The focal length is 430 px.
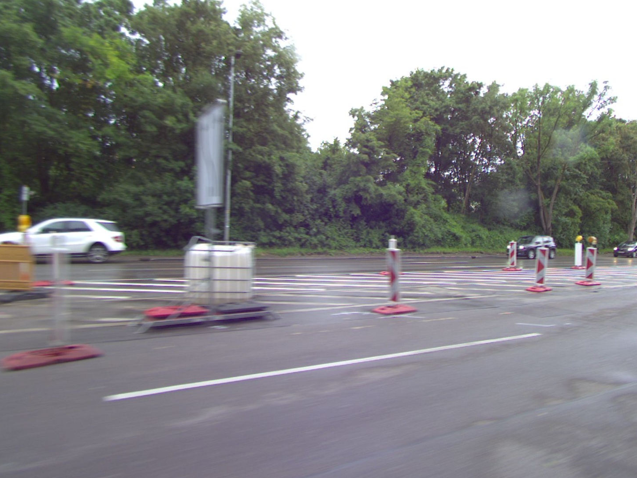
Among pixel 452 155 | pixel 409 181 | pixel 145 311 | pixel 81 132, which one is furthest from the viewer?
pixel 452 155

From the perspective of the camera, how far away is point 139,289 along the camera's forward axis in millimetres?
10287

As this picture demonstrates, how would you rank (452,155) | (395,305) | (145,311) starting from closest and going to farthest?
(145,311), (395,305), (452,155)

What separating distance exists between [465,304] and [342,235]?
61.6 ft

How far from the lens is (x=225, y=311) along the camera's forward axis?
7.27m

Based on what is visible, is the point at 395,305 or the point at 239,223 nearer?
the point at 395,305

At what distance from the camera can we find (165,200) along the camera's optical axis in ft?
76.1

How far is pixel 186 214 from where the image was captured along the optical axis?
22.9 meters

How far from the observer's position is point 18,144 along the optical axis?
21.6m

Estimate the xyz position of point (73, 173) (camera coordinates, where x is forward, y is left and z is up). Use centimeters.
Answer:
(2394, 1300, 336)

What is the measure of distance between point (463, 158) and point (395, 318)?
100 ft

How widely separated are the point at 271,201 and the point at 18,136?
1316 cm

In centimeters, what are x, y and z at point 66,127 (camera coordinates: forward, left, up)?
(2201, 1225, 523)

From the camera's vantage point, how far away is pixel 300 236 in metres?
26.5

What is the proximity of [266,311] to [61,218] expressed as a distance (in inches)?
546

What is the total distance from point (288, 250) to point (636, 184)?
5053cm

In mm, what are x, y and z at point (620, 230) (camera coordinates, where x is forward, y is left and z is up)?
(44208, -31994, 868)

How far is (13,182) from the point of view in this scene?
2234 cm

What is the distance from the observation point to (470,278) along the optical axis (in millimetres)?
13961

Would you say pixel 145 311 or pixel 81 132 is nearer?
pixel 145 311

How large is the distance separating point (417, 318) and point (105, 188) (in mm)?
21242

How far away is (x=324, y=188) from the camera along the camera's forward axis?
29812 mm

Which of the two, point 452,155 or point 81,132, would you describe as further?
point 452,155
